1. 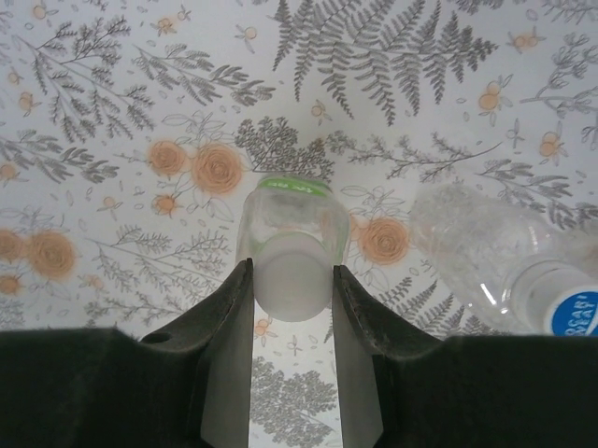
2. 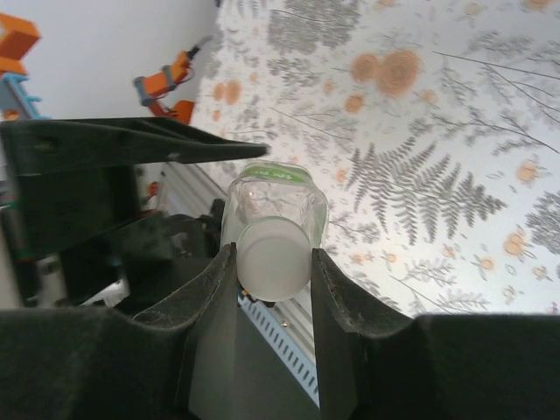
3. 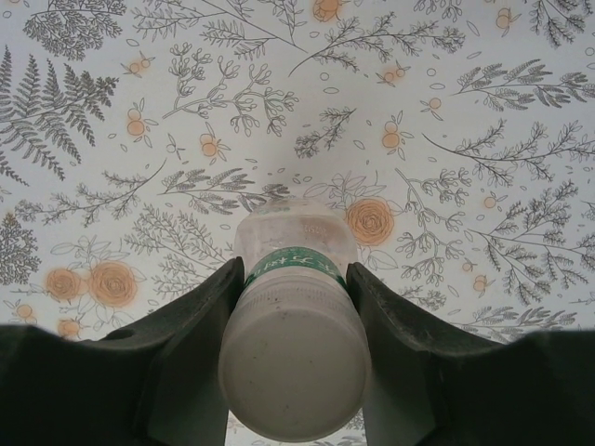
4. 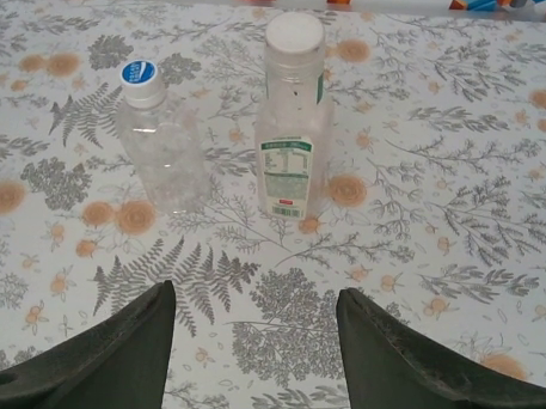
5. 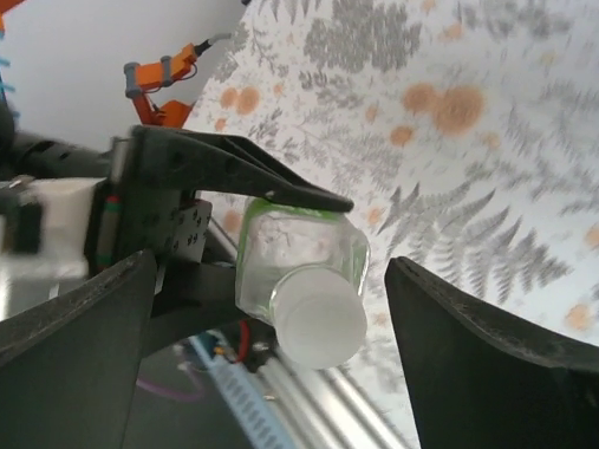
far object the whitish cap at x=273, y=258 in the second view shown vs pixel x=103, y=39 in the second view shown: pixel x=103, y=39 in the second view shown
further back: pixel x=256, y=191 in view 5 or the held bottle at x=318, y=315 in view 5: pixel x=256, y=191 in view 5
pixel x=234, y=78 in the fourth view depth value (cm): 57.0
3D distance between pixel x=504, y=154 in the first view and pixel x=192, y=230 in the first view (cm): 25.3
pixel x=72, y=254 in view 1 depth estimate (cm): 32.3
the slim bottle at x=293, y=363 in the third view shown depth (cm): 9.5
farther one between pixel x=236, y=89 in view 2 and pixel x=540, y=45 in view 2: pixel x=236, y=89 in view 2
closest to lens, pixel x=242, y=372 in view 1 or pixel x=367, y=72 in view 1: pixel x=242, y=372 in view 1
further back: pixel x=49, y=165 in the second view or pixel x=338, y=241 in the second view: pixel x=338, y=241 in the second view
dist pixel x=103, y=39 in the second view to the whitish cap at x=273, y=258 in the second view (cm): 57.7
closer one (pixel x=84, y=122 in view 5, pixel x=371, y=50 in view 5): pixel x=371, y=50 in view 5
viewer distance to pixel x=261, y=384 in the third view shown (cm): 9.5
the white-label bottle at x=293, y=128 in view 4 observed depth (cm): 35.6
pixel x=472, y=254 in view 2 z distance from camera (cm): 30.0
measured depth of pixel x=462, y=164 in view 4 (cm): 49.9
